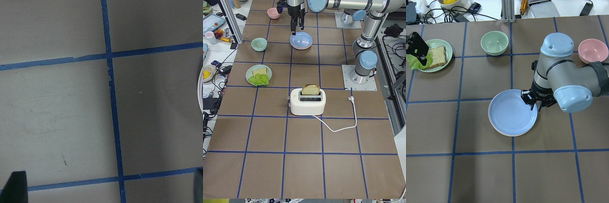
Question: The pink plate at pixel [200, 91] is how far from the camera, in millimetres? Number only.
Answer: 480

Question: Tell me the sideways distance I'd have to cover to line up with the pink plate at pixel [200, 91]. [millimetres]
Answer: 184 right

